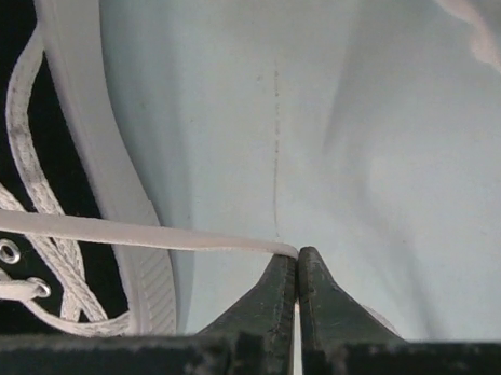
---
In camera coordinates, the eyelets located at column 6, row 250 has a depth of 155 millimeters.
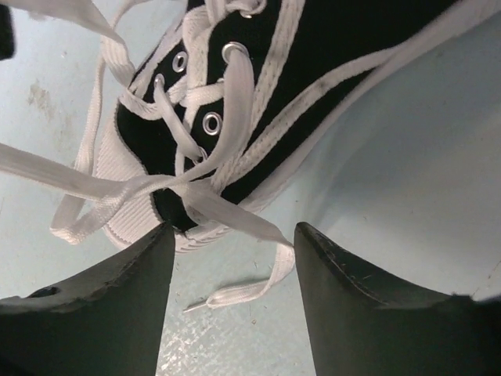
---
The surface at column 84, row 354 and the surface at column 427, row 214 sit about 137 millimeters from each other.
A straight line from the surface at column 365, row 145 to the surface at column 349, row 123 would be 13 millimeters long.
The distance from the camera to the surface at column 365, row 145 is 155 millimeters.
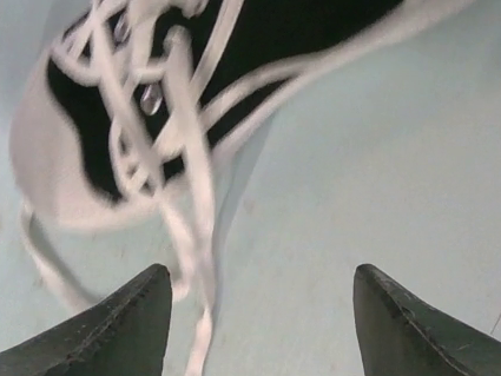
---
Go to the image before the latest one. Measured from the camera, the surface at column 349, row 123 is 157 millimeters away.
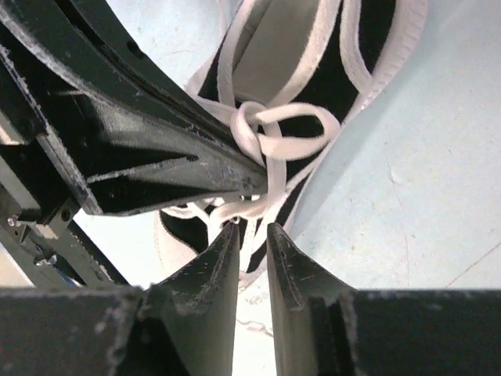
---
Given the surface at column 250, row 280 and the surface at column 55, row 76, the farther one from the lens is the surface at column 250, row 280.
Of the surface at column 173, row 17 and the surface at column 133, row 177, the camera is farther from the surface at column 173, row 17.
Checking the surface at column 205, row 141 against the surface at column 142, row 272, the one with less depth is the surface at column 205, row 141.
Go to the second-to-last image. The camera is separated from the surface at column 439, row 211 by 213 millimeters.
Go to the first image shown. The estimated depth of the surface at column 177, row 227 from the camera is 195 millimeters.
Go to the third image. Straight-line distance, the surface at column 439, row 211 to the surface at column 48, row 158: 175 millimeters.
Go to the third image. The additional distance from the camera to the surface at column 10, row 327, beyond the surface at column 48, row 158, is 65 millimeters.
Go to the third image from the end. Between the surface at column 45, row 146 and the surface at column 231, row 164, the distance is 194 millimeters.
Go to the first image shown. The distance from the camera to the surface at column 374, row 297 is 180 millimeters.
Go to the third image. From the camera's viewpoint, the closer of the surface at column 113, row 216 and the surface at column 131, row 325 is the surface at column 131, row 325.
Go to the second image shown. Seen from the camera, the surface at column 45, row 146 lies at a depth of 247 millimeters.
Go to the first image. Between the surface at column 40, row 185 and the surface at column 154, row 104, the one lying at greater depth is the surface at column 154, row 104.
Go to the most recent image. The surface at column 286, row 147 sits 143 millimeters from the camera.
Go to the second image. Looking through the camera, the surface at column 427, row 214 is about 146 millimeters away.
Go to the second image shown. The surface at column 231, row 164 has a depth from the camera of 125 millimeters.
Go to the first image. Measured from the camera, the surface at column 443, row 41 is 148 millimeters away.
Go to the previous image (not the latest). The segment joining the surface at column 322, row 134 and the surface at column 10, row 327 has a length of 217 millimeters.
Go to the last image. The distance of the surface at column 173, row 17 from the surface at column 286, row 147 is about 158 millimeters.
